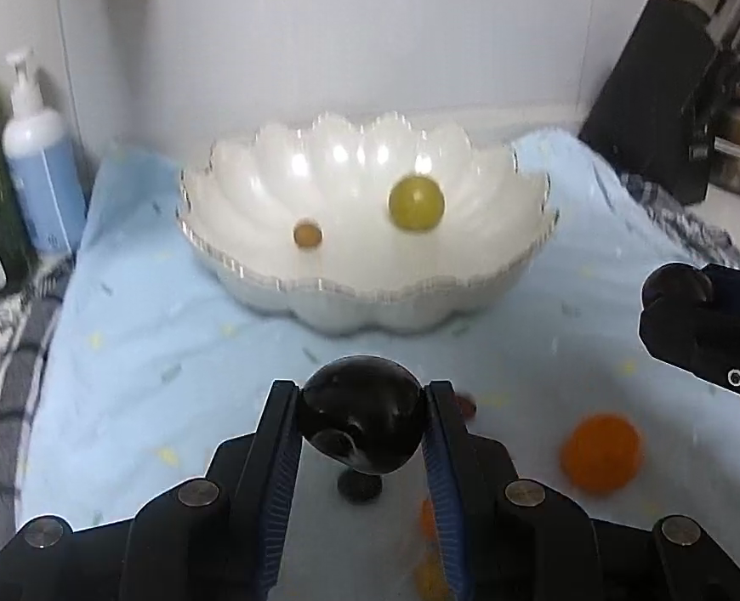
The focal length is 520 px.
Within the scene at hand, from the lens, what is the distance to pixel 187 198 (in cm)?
37.0

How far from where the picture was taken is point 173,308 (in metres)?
0.365

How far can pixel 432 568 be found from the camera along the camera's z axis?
210 mm

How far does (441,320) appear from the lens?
0.364m

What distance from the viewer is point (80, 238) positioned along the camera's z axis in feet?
1.336

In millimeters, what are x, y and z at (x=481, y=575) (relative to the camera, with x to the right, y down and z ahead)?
(16, 39, 65)

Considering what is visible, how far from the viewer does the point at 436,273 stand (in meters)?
0.401

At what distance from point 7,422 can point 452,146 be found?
43.5 centimetres

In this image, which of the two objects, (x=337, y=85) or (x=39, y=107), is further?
(x=337, y=85)

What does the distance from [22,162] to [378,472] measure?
0.383 m

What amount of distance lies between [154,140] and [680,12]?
0.554 m

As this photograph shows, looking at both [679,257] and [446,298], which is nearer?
[446,298]

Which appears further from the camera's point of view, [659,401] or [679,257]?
[679,257]

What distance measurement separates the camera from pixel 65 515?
22.6 cm

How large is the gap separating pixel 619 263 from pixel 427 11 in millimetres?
314

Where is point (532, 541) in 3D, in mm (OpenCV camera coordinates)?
(24, 35, 68)

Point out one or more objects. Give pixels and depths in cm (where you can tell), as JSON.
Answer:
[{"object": "plum", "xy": [361, 415], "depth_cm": 11.2}, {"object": "white scalloped bowl", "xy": [230, 254]}, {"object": "orange fruit", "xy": [599, 450], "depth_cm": 24.5}, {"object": "small brownish fruit", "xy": [309, 235], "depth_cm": 41.2}, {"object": "light blue cloth", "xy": [129, 330], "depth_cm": 34.4}, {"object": "green grape", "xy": [417, 203], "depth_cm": 42.5}]

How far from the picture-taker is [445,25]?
0.492 m
